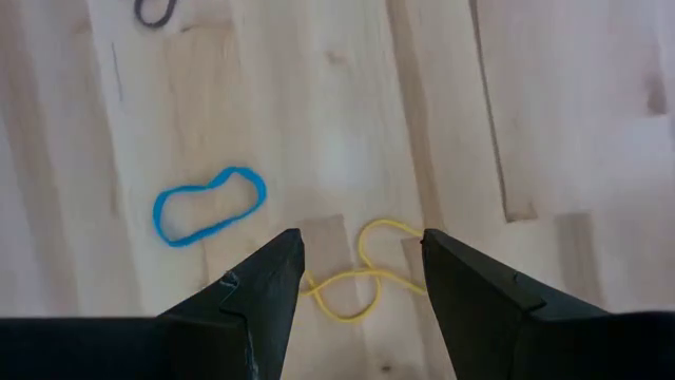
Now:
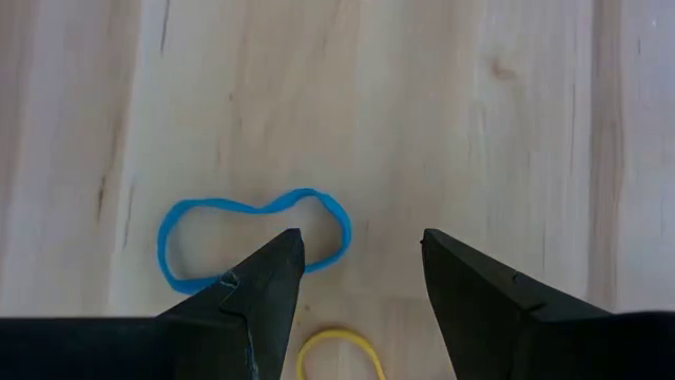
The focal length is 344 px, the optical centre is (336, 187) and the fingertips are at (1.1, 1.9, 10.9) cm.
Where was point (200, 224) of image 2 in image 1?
[176, 204]
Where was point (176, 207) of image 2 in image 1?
[159, 197]
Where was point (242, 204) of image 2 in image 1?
[196, 186]
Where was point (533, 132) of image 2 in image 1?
[363, 96]
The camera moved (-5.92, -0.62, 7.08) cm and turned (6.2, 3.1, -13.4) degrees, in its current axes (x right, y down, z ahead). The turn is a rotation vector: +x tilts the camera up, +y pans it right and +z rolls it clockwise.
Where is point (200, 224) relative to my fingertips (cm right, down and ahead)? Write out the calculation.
In image 1: (176, 204)
Lens distortion: small
Without the rotation = (176, 204) rotated by (-6.2, -3.1, 13.4) degrees = (148, 201)
Disparity in x = 148 - 200 = -52 px
Pixels from centre = 148 - 336 = -188 px
Depth = (focal length * move right - pixels from centre * move ahead) / disparity = (344 * (-5.92) - (-188) * 7.08) / (-52) = (-2036.48 - (-1331.04)) / (-52) = -705.44 / (-52) = 13.6 cm
Right of the camera = (x - centre x) * depth / focal length = (200 - 336) * 13.6 / 344 = -5.4 cm
Down from the camera = (y - centre y) * depth / focal length = (224 - 187) * 13.6 / 344 = 1.5 cm
Offset = (right, down, depth) - fingertips = (-5.4, 1.5, 13.6) - (1.1, 1.9, 10.9) = (-6.5, -0.4, 2.7) cm
Is that point where the fingertips would close? no
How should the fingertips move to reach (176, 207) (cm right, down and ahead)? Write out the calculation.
In image 1: (159, 197)
Lens distortion: small
Without the rotation = (159, 197) rotated by (-6.2, -3.1, 13.4) degrees = (133, 190)
Disparity in x = 133 - 176 = -43 px
Pixels from centre = 133 - 336 = -203 px
Depth = (focal length * move right - pixels from centre * move ahead) / disparity = (344 * (-5.92) - (-203) * 7.08) / (-43) = (-2036.48 - (-1437.24)) / (-43) = -599.24 / (-43) = 13.9 cm
Right of the camera = (x - centre x) * depth / focal length = (176 - 336) * 13.9 / 344 = -6.5 cm
Down from the camera = (y - centre y) * depth / focal length = (207 - 187) * 13.9 / 344 = 0.8 cm
Offset = (right, down, depth) - fingertips = (-6.5, 0.8, 13.9) - (1.1, 1.9, 10.9) = (-7.6, -1.1, 3.0) cm
Is that point where the fingertips would close? no
